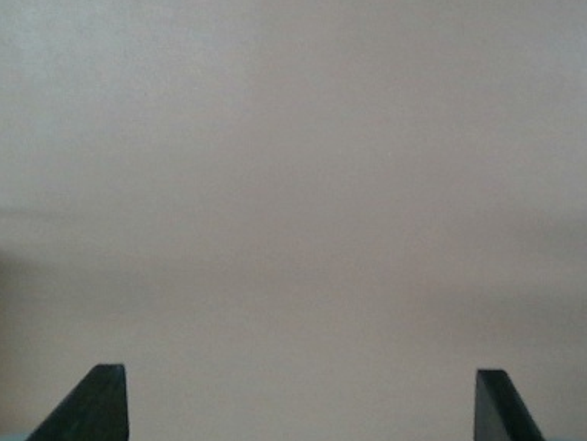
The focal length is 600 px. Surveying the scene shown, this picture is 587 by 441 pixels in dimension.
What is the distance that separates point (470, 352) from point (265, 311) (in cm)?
18.9

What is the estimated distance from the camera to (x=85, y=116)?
1.760 ft

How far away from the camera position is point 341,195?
524mm

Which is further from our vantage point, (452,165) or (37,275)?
(37,275)

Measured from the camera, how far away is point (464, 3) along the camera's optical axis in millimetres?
481

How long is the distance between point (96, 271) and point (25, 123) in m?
0.146

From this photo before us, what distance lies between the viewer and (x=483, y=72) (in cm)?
49.0

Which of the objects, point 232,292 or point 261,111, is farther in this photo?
point 232,292

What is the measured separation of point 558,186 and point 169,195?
343 millimetres

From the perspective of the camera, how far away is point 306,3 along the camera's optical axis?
49.6 cm

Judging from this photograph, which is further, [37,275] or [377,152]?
[37,275]

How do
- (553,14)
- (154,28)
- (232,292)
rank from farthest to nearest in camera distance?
(232,292) → (154,28) → (553,14)

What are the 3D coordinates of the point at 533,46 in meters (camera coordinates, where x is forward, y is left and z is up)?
(0.481, -0.205, 0.148)

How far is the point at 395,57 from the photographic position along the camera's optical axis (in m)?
0.496

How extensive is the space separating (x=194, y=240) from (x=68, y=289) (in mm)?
127

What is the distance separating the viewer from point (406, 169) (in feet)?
1.683

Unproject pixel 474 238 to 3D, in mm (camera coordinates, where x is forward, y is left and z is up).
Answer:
(518, -160, -16)

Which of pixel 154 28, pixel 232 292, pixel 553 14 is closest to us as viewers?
pixel 553 14

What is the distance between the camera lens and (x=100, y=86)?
530 mm

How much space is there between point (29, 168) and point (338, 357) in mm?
326

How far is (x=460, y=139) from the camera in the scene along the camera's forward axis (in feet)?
1.650

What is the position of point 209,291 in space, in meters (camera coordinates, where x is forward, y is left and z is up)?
(0.554, 0.074, -0.063)

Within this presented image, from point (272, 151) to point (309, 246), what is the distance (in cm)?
9.1
